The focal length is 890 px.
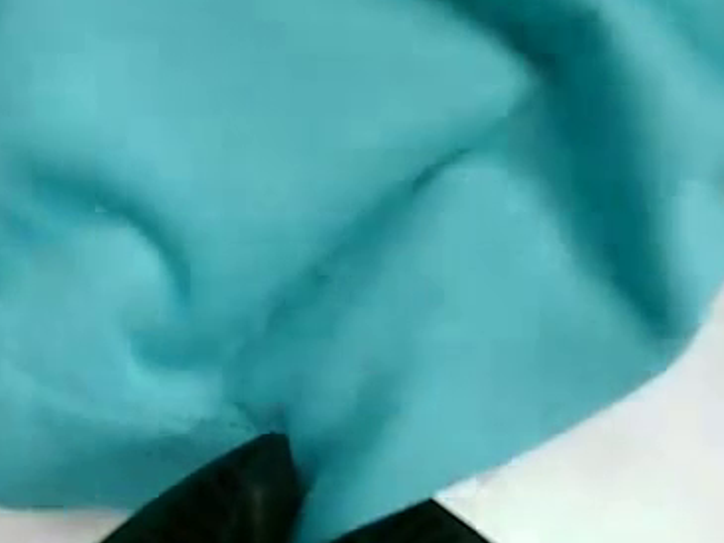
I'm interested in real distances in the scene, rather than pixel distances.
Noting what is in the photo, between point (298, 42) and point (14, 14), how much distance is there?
4.4 cm

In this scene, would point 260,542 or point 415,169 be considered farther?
point 415,169

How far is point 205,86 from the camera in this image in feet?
0.470

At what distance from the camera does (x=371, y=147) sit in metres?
0.142

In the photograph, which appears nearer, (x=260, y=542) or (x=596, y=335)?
(x=260, y=542)

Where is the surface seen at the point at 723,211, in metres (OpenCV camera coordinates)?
(0.056, -0.009, 0.142)

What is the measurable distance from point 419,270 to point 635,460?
56 millimetres

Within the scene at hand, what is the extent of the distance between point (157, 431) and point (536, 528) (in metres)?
0.073

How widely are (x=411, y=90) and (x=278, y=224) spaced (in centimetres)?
3.0

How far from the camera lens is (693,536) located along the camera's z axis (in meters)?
0.165

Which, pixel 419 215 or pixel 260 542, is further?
pixel 419 215

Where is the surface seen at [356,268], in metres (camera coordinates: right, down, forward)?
(-0.001, 0.000, 0.145)

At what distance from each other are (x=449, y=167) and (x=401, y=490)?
0.168ft

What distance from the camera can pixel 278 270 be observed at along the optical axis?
0.482ft

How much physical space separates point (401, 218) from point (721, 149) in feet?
0.160

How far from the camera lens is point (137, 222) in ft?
0.477

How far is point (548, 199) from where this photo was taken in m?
0.145

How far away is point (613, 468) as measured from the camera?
16.1cm

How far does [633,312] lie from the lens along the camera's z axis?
0.484ft

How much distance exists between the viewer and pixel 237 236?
14.4 centimetres

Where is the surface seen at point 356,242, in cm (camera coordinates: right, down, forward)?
(-0.1, -0.5, 14.6)
